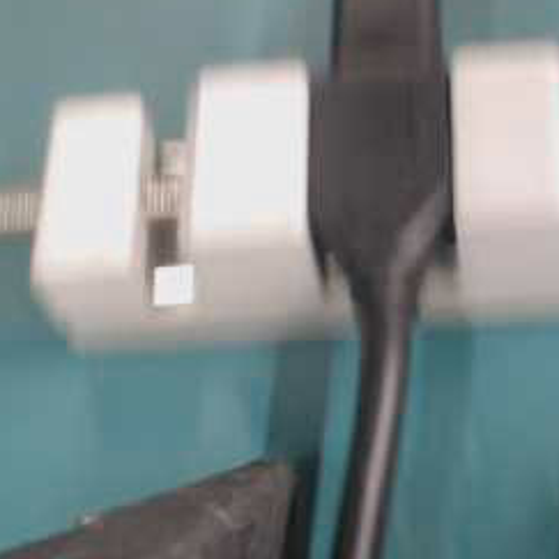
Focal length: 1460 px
[request] width of the white clamp block at (90,247)? Reply in plain English.
[reply] The real width of the white clamp block at (90,247) is roughly 1.2 centimetres.
[request] Estimate the actual length of the white clamp block at (90,247). Reply in plain English.
[reply] At its longest, the white clamp block at (90,247) measures roughly 3.0 centimetres.
[request] Estimate the distance from the camera to the white clamp block at (90,247). Reply in plain English.
[reply] The distance from the camera to the white clamp block at (90,247) is 17.1 centimetres.
